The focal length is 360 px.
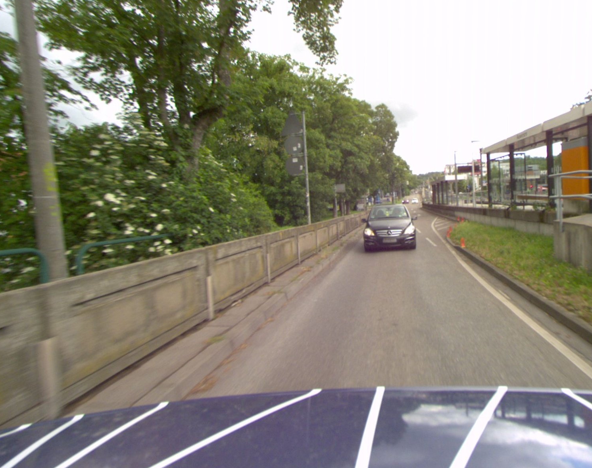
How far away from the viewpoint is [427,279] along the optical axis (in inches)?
312

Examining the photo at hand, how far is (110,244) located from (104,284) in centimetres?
82

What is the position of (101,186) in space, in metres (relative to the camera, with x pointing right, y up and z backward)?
(-3.76, 0.99, -8.41)

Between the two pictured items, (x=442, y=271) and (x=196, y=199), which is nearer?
(x=442, y=271)

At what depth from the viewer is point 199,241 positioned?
9.39 metres

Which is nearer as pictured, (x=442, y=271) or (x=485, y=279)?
(x=485, y=279)

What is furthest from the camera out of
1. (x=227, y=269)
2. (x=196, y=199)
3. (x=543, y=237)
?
(x=543, y=237)

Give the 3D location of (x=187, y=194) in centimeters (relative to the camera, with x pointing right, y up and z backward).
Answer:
(-250, 99, -970)

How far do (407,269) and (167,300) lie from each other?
21.5ft

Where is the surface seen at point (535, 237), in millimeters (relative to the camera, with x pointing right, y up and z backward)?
(8058, -199, -10752)

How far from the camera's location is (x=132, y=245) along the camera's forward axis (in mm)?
8795

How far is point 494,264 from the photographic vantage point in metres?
7.83

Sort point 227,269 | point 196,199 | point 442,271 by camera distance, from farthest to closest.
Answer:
point 196,199
point 442,271
point 227,269

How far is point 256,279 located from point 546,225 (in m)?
8.86

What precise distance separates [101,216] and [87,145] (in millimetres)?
2199

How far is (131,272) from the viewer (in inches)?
357

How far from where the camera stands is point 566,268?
588 centimetres

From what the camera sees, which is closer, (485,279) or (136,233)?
(485,279)

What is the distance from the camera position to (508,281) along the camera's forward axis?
6.32m

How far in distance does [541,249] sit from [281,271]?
22.4 ft

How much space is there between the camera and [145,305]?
393 centimetres

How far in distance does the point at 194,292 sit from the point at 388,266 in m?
6.59

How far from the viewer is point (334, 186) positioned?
29.6 m
